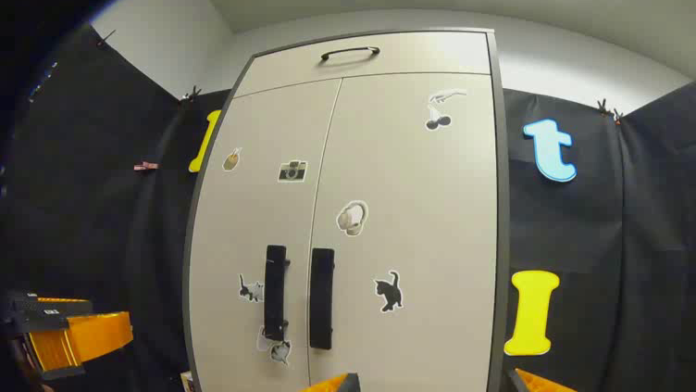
[request] How far off is the shoe cabinet at x=356, y=274 from whoever took this picture?
[reply] The shoe cabinet at x=356, y=274 sits about 37.0 centimeters away.
[request] farther from camera: pixel x=277, y=196 than pixel x=202, y=118? (Y/N)
[reply] N.
[request] Length of the straight line joining pixel x=202, y=118 and the shoe cabinet at x=356, y=274?
[reply] 137.9 centimeters
[request] Give me the depth of pixel x=595, y=59.
[reply] It's about 95.8 centimeters away.
[request] Which is the more faraway one, pixel x=589, y=120 or pixel x=258, y=95?
[reply] Pixel x=589, y=120, it's more distant.
[request] Which of the two, pixel x=411, y=320 or pixel x=654, y=94, is further from the camera?
[reply] My answer is pixel x=654, y=94.
[request] How far apart, point to point, are pixel x=654, y=94 and pixel x=258, y=95?
[reply] Estimated: 173.4 centimeters.
